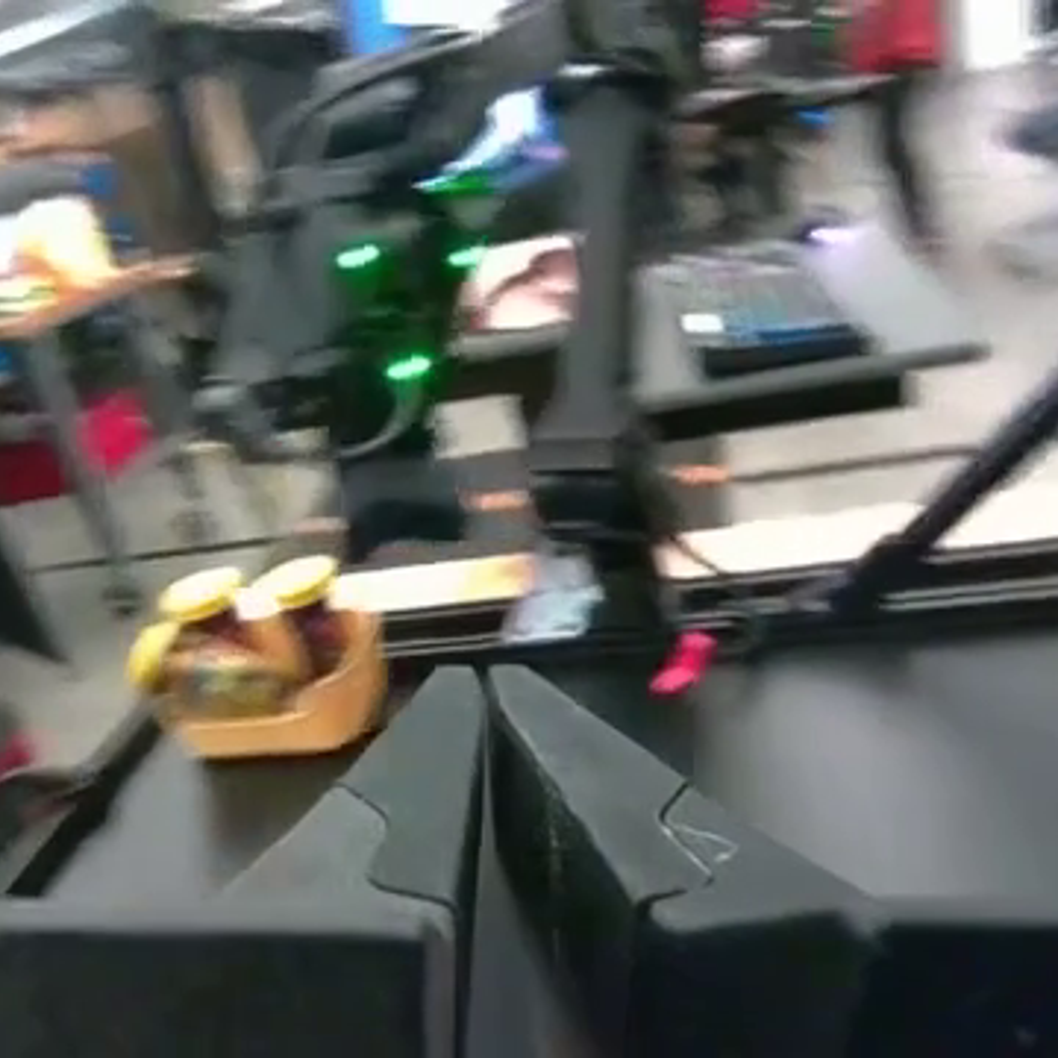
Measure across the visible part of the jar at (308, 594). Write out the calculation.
Actual size ~ 7.0 cm
Opposite edges: (286, 563), (345, 647)
Size in pixels = sqrt((345 - 286)**2 + (647 - 563)**2) = 103 px
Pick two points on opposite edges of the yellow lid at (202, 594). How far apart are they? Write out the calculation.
Actual size ~ 6.2 cm
Opposite edges: (160, 609), (243, 581)
Size in pixels = sqrt((243 - 160)**2 + (609 - 581)**2) = 88 px
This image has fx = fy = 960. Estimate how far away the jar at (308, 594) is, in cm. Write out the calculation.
Depth = focal length * actual size / size in pixels = 960 * 7.0 / 103 = 65.2 cm
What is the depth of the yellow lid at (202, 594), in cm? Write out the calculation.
Depth = focal length * actual size / size in pixels = 960 * 6.2 / 88 = 67.6 cm
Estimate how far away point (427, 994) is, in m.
0.036
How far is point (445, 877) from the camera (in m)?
0.061
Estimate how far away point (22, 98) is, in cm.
448.9
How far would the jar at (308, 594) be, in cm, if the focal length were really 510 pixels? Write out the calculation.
Depth = focal length * actual size / size in pixels = 510 * 7.0 / 103 = 34.7 cm
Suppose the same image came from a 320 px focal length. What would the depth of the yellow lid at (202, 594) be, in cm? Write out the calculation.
Depth = focal length * actual size / size in pixels = 320 * 6.2 / 88 = 22.5 cm
